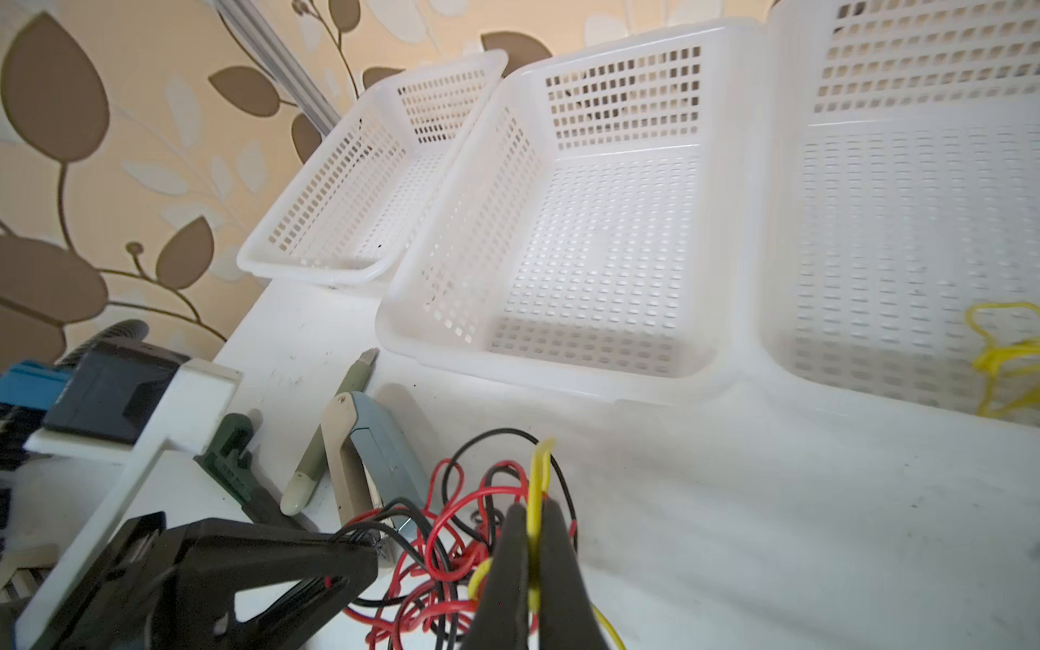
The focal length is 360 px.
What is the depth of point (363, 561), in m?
0.19
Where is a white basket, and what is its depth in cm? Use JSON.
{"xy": [333, 233], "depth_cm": 51.9}
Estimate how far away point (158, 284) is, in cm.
52.9
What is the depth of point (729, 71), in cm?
33.6
